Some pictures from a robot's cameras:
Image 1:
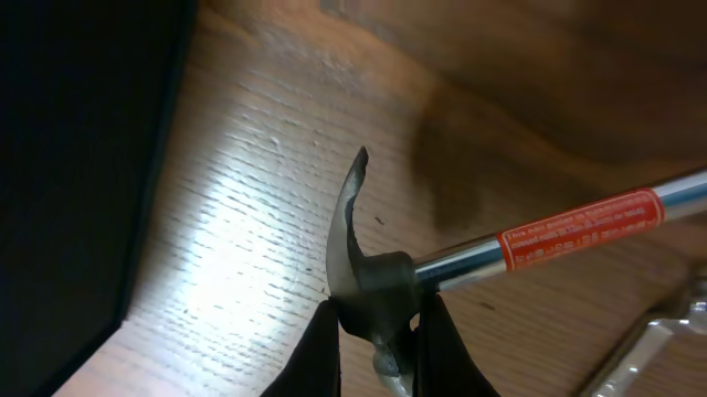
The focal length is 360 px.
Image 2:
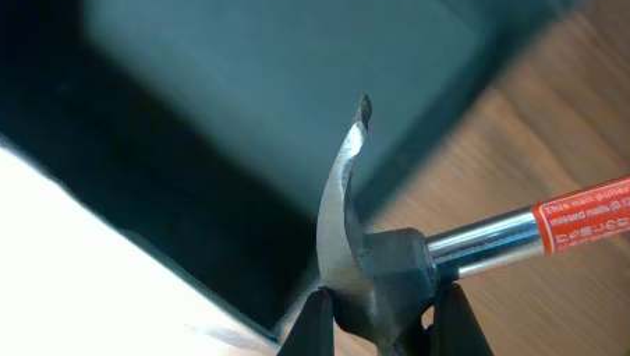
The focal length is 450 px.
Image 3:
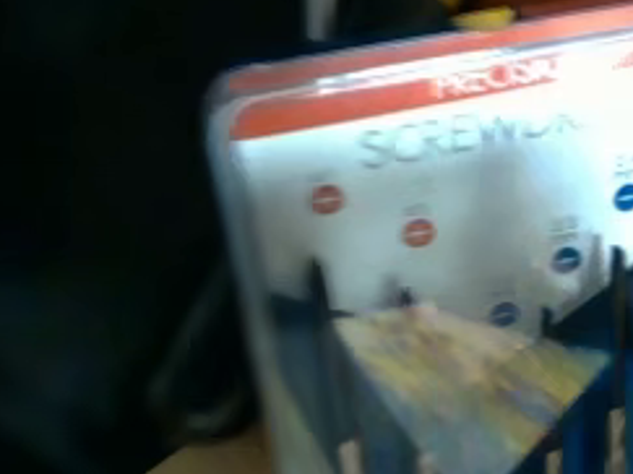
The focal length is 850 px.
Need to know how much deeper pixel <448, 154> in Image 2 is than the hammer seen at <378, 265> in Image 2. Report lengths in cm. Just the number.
17.4
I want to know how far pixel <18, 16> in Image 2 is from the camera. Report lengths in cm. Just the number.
23.2
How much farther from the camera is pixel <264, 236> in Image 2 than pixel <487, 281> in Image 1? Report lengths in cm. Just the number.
12.0
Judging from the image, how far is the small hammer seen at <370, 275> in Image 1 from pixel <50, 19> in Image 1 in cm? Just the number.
8.8
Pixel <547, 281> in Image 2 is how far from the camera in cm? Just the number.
27.5
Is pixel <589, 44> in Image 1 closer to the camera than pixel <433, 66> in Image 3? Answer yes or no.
no
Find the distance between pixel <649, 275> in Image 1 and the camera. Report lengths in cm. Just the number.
14.4
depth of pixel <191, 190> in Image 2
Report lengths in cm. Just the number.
26.4
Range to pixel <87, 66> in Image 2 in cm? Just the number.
25.2
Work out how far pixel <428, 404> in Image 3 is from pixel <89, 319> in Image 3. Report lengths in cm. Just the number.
9.2
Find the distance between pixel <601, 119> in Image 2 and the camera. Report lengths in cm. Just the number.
25.5
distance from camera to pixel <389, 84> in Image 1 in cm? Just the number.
12.7
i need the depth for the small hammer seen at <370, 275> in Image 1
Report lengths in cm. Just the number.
8.6
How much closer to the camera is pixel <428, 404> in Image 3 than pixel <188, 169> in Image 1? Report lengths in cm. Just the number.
2.8
